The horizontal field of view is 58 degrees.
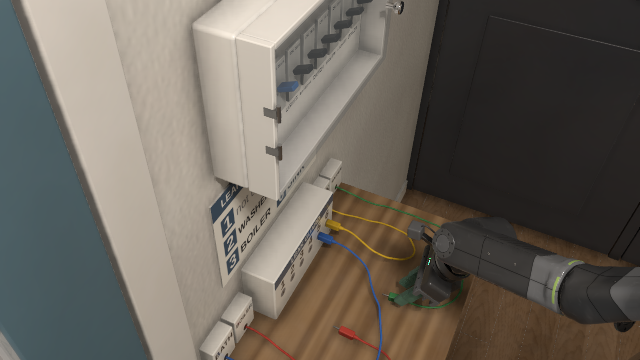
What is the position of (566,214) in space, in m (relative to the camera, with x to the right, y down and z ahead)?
(0.934, 0.131, 2.179)

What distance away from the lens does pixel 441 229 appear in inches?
34.56

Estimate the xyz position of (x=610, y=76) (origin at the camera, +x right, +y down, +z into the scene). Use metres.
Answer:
(0.891, -0.318, 1.763)

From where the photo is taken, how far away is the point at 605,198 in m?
2.058

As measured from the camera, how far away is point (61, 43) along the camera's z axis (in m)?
0.466

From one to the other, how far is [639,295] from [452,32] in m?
1.436

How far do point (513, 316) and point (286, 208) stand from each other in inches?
49.13

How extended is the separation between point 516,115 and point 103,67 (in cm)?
171.9

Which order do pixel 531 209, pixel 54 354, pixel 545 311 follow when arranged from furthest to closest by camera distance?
pixel 531 209 > pixel 545 311 > pixel 54 354

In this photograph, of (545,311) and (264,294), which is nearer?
(264,294)

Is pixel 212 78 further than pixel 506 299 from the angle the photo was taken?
No

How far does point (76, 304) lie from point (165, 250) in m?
0.148

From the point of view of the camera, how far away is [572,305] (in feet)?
2.267

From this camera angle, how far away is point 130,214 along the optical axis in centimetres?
63.3

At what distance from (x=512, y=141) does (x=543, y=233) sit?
470 mm

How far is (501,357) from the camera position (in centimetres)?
191.3

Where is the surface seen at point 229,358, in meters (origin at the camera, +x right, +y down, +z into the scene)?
(-0.159, 0.313, 1.007)

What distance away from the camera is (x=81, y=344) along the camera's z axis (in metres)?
0.631

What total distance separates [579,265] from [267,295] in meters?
0.535

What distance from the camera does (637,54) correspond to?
1687 mm

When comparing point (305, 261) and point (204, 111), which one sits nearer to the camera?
point (204, 111)

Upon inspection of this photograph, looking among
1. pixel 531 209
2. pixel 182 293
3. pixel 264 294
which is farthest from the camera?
pixel 531 209

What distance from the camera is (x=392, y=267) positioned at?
1176 mm
